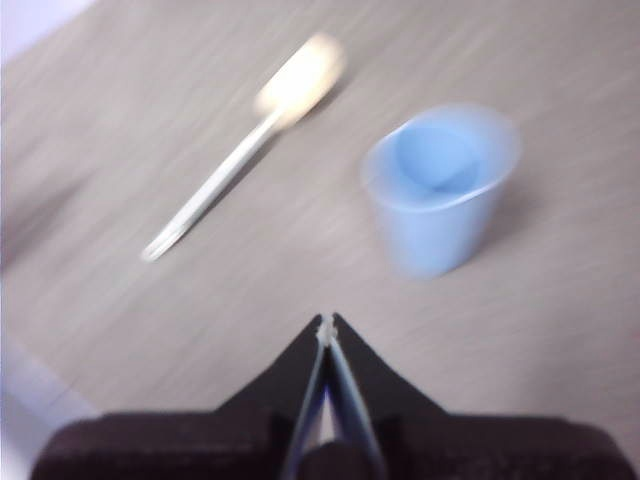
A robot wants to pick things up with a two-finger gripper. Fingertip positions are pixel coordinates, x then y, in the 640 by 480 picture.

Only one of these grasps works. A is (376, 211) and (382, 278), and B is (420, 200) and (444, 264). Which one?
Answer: B

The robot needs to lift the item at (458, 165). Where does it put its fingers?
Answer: [[371, 187], [501, 188]]

